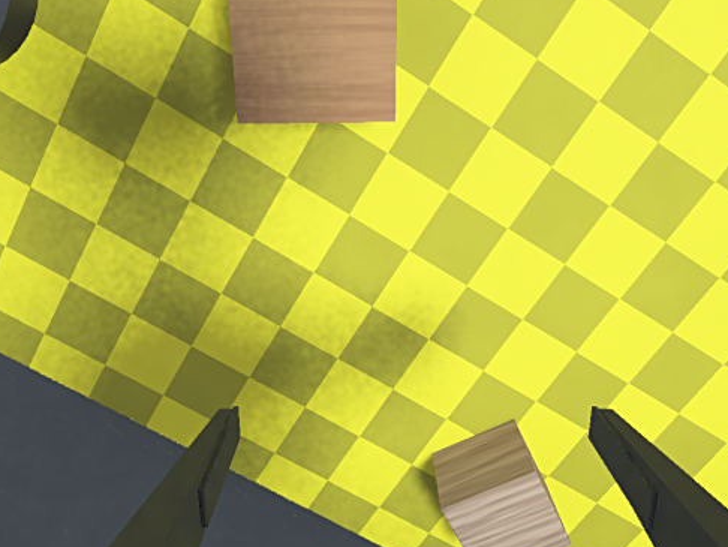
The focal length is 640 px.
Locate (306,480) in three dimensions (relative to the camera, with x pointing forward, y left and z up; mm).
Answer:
(289, 27, -95)

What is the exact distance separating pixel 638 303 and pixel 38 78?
0.812ft

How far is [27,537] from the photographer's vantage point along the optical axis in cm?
110.6

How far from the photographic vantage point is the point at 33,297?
0.859 feet

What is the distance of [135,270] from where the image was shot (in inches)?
10.15

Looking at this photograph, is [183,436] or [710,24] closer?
[710,24]

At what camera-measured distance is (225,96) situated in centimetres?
23.7

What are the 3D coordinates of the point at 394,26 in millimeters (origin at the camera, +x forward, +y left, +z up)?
(184, -9, 70)

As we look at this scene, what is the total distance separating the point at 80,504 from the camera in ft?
3.55

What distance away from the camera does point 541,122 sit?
0.24m

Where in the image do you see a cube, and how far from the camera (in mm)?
(498,501), 244 mm

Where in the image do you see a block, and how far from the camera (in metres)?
[313,32], 0.185 metres

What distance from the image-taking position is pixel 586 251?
9.98 inches

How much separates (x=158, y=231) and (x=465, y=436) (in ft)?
0.52

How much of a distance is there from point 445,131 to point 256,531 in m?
1.02

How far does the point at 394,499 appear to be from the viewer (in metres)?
0.29

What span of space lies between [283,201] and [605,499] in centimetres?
19.9
